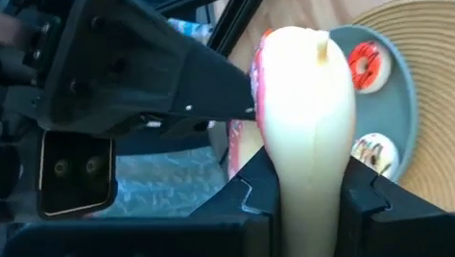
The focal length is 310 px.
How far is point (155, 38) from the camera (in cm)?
12.0
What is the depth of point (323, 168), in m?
0.073
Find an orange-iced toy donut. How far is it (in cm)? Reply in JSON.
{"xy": [370, 57], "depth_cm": 28.7}
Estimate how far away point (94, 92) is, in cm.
11.9
